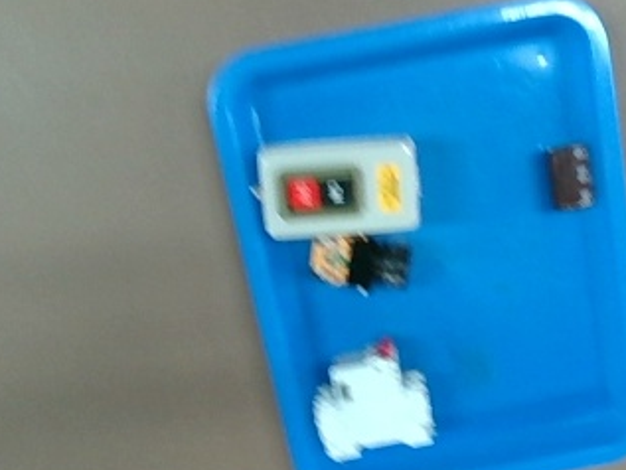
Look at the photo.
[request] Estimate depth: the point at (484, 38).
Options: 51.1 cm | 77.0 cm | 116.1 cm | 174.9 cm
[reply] 51.1 cm
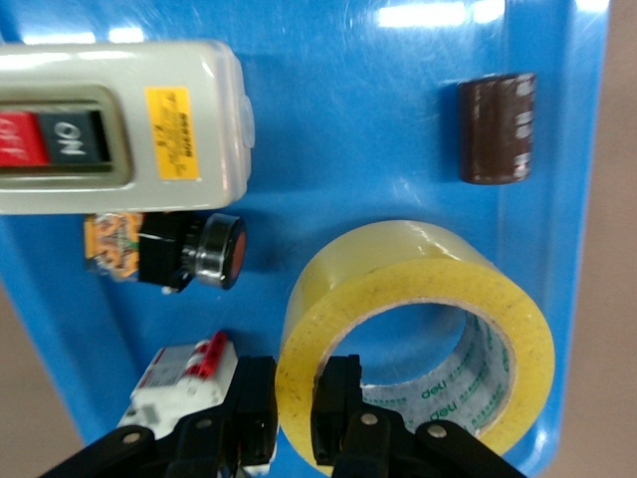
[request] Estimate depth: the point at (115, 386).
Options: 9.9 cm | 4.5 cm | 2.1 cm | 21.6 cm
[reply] 21.6 cm
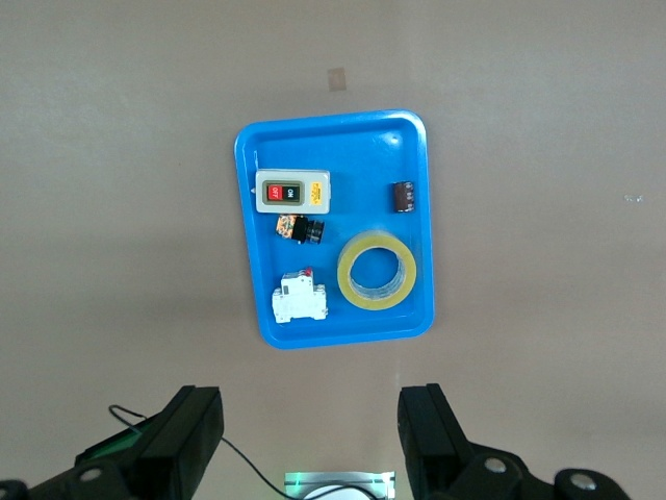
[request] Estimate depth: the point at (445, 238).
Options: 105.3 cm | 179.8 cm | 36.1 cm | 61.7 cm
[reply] 61.7 cm
